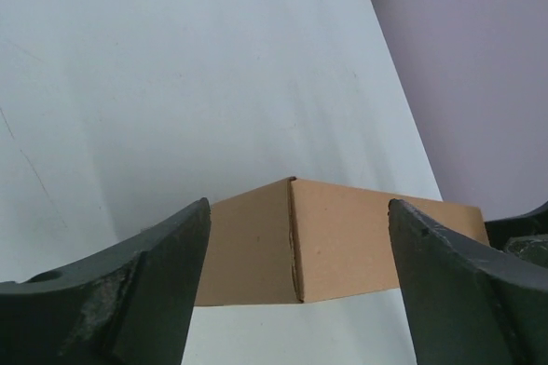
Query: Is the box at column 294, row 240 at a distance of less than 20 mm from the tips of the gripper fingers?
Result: No
